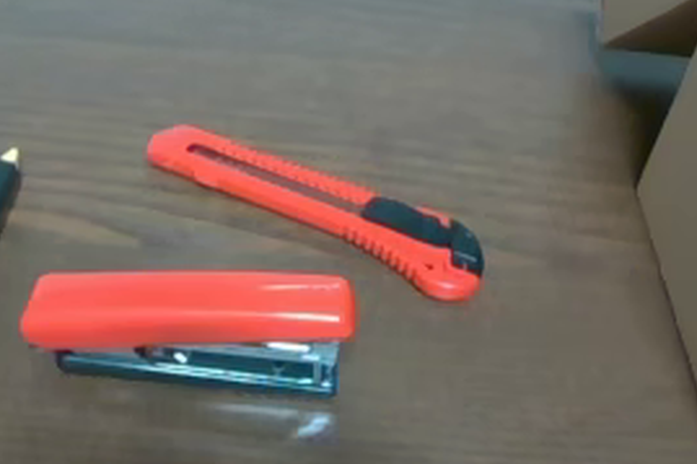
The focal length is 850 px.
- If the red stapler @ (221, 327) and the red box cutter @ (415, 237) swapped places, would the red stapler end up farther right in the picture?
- yes
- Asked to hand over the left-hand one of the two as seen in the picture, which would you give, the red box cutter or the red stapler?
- the red stapler
